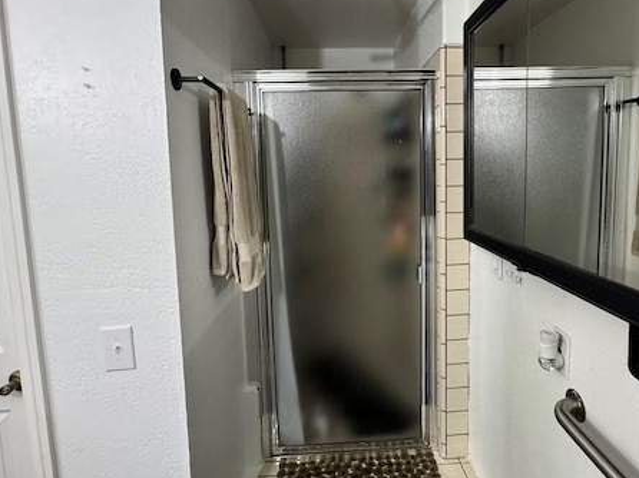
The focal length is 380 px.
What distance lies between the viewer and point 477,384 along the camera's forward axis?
1714mm

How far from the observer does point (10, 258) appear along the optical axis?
1091 millimetres

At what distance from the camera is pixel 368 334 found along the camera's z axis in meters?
1.99

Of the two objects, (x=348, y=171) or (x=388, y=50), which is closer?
(x=348, y=171)

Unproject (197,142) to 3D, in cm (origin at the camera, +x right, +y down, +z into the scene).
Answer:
(-40, -32, 129)

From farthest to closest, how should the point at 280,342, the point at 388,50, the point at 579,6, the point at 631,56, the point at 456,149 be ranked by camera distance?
1. the point at 388,50
2. the point at 280,342
3. the point at 456,149
4. the point at 579,6
5. the point at 631,56

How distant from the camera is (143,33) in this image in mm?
980

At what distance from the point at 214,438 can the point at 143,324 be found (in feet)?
1.84

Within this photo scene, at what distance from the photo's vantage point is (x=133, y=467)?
3.95ft

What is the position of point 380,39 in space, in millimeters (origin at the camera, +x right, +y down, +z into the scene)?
(472, -1529, 2772)

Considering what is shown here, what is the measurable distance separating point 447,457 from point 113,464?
57.4 inches

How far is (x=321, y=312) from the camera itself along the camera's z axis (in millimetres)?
1983

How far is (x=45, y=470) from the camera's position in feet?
3.91

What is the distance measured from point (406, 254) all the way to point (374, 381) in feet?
2.26

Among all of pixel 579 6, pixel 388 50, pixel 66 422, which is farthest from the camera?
pixel 388 50

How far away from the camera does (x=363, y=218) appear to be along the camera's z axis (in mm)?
1886

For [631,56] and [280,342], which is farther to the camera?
[280,342]

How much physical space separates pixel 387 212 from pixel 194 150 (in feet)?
3.21

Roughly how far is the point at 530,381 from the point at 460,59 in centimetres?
130

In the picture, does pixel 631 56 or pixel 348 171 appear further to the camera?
pixel 348 171

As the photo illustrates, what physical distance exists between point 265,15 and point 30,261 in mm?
1944

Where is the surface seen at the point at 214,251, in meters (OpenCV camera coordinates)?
(-0.36, 0.04, 1.39)

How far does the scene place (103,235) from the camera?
3.55ft
